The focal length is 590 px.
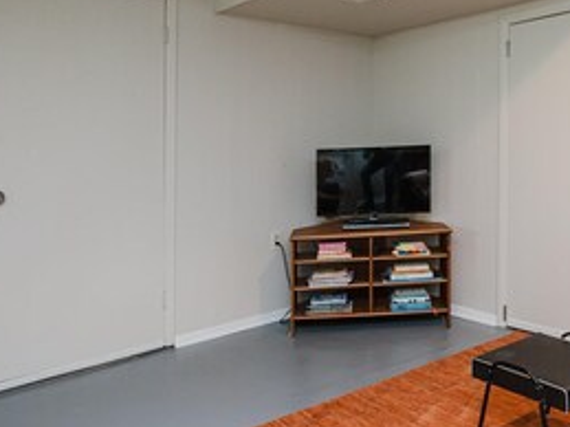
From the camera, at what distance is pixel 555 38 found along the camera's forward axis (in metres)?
3.54

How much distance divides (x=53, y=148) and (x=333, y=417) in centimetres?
217

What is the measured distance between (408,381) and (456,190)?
1.63 m

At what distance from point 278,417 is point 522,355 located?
47.5 inches

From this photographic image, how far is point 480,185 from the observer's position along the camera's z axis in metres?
4.20

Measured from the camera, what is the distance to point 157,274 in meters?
4.06

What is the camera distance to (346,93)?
484 cm

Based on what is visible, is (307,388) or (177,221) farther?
(177,221)

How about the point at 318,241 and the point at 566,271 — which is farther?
the point at 318,241

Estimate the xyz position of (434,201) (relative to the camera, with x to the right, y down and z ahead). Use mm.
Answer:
(1195, -109, 4588)

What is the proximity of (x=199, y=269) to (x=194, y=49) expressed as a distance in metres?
1.50

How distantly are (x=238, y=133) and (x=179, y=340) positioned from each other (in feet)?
4.73

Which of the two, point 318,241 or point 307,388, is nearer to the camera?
point 307,388

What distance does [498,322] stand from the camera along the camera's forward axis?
4.18 meters

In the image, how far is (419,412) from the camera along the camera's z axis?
297 cm

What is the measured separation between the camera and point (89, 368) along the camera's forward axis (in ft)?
12.7

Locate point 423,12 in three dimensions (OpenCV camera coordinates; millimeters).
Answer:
(996, -1441, 3977)

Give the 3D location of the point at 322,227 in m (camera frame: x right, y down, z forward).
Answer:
(0.31, 0.08, 4.55)

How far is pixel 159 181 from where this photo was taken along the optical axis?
3.99m

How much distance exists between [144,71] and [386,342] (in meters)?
2.37

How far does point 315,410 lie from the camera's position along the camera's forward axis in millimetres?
3093
